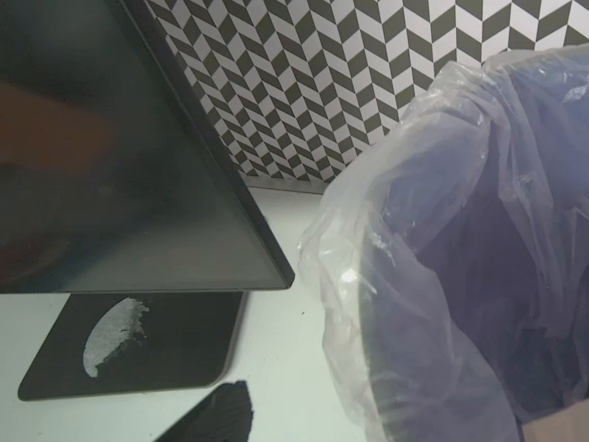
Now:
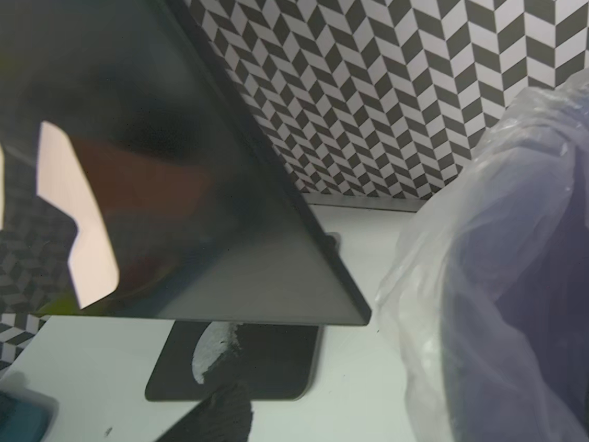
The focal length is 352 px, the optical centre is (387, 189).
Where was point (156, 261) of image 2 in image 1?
[42, 220]
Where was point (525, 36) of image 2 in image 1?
[455, 28]
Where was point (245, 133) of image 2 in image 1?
[162, 70]
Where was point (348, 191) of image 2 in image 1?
[277, 173]
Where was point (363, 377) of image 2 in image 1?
[284, 359]
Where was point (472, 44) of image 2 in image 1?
[406, 30]
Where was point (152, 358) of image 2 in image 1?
[31, 353]
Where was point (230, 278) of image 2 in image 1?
[137, 239]
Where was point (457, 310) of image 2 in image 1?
[377, 253]
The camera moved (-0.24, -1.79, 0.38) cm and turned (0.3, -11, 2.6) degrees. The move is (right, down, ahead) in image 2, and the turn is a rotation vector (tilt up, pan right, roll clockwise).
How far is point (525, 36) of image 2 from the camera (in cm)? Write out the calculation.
Same point in image 1: (455, 28)
Lens distortion: small, but non-square pixels can throw off triangulation
Depth by eye ≈ 31.1 cm
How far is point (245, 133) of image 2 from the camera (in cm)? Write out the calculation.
Same point in image 1: (162, 70)
Lens distortion: small, but non-square pixels can throw off triangulation
Depth by eye ≈ 14.2 cm
